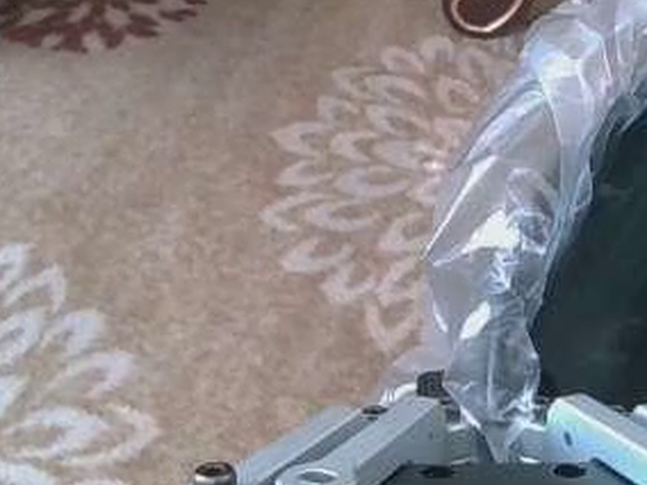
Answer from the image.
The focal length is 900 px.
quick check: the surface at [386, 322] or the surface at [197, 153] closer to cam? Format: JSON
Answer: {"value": "surface at [386, 322]"}
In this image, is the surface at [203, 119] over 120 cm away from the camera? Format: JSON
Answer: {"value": false}
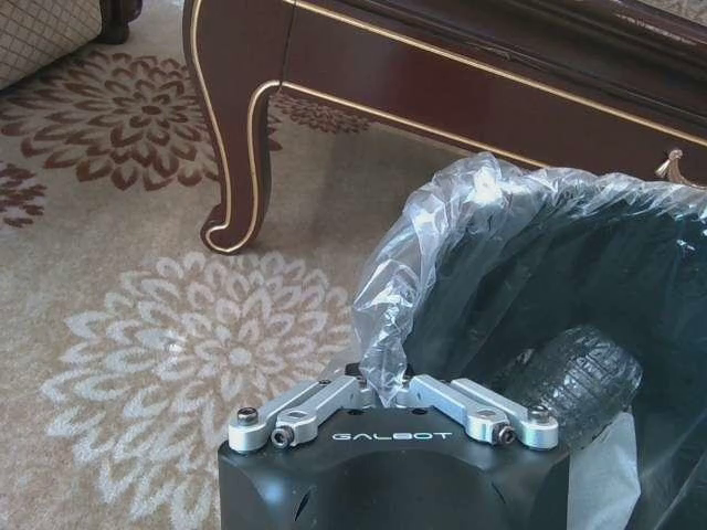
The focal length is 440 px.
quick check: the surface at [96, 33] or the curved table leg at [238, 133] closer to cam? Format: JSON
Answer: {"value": "curved table leg at [238, 133]"}
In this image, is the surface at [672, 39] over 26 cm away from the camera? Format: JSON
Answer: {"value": true}
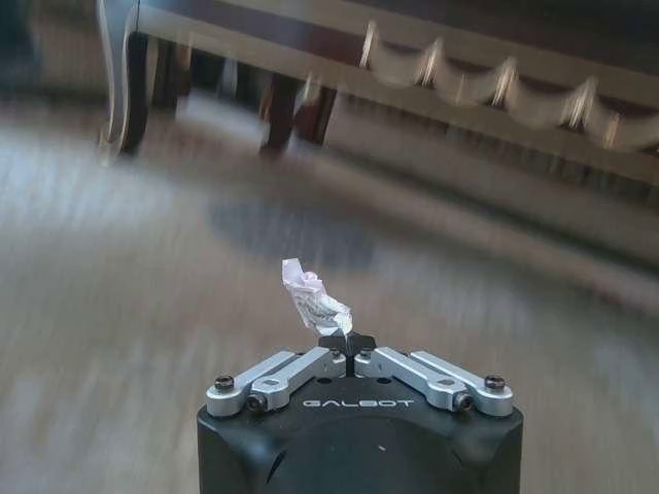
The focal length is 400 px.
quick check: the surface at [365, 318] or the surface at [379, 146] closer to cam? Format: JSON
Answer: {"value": "surface at [365, 318]"}
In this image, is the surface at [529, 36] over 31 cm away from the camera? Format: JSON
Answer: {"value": true}
